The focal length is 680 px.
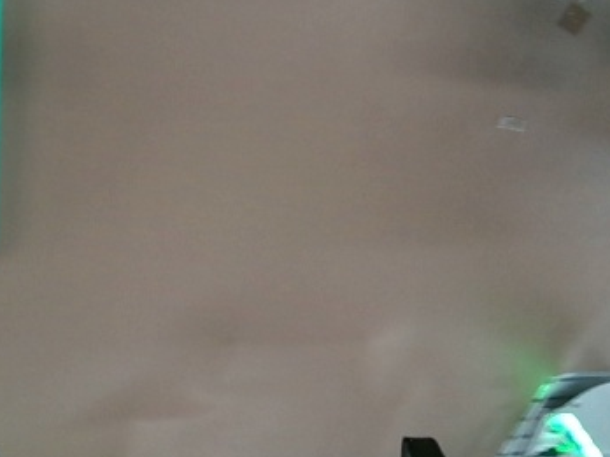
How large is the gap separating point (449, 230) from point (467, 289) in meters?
0.10

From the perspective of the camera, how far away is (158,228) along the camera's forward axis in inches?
24.27

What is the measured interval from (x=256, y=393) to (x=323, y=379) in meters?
0.08

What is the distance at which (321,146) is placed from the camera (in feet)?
2.06

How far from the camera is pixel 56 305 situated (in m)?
0.63

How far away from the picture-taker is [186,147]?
22.77 inches

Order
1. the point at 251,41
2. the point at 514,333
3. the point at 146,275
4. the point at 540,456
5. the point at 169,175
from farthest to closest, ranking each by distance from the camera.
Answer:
1. the point at 540,456
2. the point at 514,333
3. the point at 146,275
4. the point at 169,175
5. the point at 251,41

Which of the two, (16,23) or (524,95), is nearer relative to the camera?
(16,23)

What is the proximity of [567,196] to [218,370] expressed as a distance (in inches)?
17.16

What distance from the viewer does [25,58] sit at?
48.4cm

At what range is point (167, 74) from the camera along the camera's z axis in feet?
1.75

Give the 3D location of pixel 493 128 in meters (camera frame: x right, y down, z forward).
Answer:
(0.186, -0.100, 0.687)

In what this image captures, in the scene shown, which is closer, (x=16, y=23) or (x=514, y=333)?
(x=16, y=23)

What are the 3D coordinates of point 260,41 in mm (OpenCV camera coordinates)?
(-37, -152, 544)

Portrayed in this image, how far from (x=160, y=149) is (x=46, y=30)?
0.14 metres

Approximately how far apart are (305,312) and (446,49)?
312 millimetres

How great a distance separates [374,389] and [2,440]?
17.35 inches

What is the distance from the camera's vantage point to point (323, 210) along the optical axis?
0.67 meters

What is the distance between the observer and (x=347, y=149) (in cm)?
64.0

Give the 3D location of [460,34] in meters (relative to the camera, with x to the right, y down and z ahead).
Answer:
(0.137, -0.173, 0.608)

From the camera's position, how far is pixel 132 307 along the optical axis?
66.0cm

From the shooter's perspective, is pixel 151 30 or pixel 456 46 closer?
pixel 151 30

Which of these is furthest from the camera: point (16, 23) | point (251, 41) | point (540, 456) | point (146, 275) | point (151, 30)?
point (540, 456)
